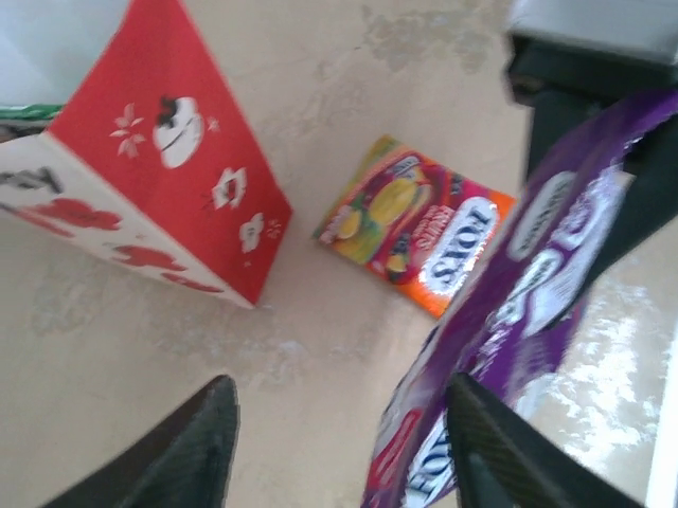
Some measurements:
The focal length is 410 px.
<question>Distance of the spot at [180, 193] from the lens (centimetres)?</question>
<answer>24.1 cm.</answer>
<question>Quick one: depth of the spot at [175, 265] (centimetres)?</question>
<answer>29.0 cm.</answer>
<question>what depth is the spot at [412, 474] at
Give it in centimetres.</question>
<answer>10.8 cm.</answer>
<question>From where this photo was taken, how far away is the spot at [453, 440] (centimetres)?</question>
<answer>8.9 cm.</answer>
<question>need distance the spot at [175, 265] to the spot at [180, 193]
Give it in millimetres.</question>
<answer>70 mm.</answer>
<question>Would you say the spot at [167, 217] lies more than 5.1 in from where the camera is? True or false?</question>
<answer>True.</answer>
